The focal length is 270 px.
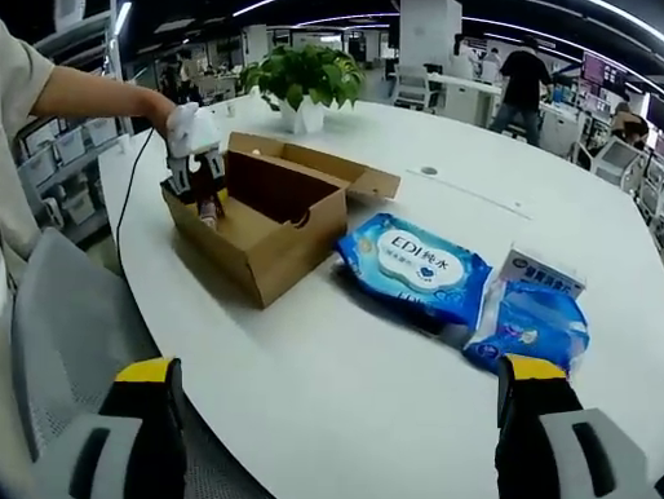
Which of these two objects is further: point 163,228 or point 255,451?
point 163,228

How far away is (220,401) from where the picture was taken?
0.220 m

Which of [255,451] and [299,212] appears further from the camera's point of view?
[299,212]

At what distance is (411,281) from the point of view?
281mm

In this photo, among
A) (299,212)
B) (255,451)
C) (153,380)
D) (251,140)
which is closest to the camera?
(153,380)

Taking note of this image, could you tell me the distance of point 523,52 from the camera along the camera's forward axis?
4.993ft

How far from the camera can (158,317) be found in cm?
29.6

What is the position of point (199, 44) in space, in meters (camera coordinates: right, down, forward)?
(-3.151, -4.746, 4.452)

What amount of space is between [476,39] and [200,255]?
21.497ft

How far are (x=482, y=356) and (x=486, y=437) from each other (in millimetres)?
85

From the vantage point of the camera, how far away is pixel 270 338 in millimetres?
278

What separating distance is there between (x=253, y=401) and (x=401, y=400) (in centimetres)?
13.8

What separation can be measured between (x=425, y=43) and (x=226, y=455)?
603.2cm

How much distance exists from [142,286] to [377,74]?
228.86 inches

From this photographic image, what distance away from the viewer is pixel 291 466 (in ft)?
0.575

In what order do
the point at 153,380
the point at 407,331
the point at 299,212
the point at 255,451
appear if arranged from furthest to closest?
the point at 299,212, the point at 407,331, the point at 255,451, the point at 153,380

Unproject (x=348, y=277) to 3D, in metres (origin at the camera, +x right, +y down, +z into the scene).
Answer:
(0.020, 0.035, 0.341)

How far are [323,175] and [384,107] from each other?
774 mm

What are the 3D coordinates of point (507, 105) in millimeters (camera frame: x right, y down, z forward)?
(1711, -1407, 1986)

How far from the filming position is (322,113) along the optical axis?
81.5cm

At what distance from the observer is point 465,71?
3.870 meters

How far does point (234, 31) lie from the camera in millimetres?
4566

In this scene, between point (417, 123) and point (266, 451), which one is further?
point (417, 123)
